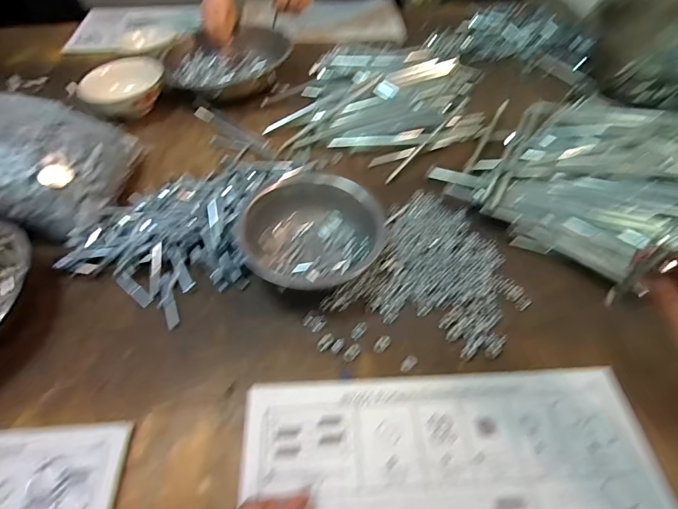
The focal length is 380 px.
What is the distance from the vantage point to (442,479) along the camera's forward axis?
1.154 feet

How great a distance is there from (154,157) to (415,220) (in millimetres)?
471

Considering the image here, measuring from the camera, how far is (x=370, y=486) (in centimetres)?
35.0

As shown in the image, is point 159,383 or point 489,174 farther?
point 489,174

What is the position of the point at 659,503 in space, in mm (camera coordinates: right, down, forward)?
(281, 219, 337)

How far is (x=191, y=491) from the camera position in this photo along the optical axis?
0.351 metres

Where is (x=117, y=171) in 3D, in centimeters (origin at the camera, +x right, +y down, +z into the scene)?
(-33.5, -12.5, 58.0)

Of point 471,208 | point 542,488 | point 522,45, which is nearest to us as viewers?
point 542,488

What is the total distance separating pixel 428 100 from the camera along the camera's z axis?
2.268ft

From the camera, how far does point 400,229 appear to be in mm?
538

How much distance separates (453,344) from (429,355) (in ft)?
0.107

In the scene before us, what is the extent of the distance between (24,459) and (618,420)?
0.576m

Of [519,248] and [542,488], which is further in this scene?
[519,248]

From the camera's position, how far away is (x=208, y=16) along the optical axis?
2.639 feet

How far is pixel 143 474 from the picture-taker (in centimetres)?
35.2

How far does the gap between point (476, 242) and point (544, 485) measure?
282 millimetres

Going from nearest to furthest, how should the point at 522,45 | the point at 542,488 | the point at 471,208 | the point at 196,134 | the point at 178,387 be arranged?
the point at 542,488 < the point at 178,387 < the point at 471,208 < the point at 196,134 < the point at 522,45

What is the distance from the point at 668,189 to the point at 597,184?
3.17 inches

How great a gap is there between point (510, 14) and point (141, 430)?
3.805 ft

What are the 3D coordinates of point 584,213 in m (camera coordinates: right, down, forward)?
(0.342, -0.057, 0.535)

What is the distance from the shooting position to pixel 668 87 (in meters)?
0.662

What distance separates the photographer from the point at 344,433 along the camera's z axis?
0.379 meters

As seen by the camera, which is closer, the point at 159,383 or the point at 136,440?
the point at 136,440
